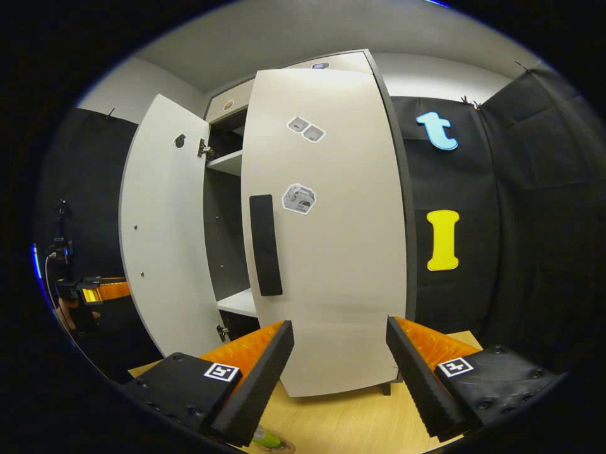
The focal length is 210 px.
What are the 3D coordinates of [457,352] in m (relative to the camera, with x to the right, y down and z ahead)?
(0.075, 0.074, 0.061)

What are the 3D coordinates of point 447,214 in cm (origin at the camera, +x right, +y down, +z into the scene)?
(68.3, -7.7, 78.8)

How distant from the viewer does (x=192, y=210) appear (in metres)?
0.472

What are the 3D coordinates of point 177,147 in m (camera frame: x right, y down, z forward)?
(-0.338, -0.234, 0.417)

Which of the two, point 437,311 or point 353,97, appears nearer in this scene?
point 353,97

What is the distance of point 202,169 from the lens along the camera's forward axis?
0.508 metres

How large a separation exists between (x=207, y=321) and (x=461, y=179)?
1.233 meters

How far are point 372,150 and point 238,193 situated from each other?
0.480 m

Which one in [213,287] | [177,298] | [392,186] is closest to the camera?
[392,186]

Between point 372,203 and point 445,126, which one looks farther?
point 445,126

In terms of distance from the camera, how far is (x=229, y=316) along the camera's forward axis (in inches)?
20.87

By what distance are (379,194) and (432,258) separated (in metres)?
0.743

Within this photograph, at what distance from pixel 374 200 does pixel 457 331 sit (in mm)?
1070

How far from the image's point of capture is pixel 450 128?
2.590ft

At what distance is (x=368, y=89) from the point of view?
11.96 inches

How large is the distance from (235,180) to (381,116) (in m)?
0.499

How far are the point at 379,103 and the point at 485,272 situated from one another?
39.83 inches

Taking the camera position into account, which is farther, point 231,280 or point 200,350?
point 231,280

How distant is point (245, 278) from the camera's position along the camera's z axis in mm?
627

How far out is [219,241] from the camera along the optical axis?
0.551 metres

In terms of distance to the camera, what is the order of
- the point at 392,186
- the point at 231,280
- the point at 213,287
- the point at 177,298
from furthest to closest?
1. the point at 231,280
2. the point at 213,287
3. the point at 177,298
4. the point at 392,186

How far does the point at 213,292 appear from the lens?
49.2cm

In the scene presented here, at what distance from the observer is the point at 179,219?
1.420ft
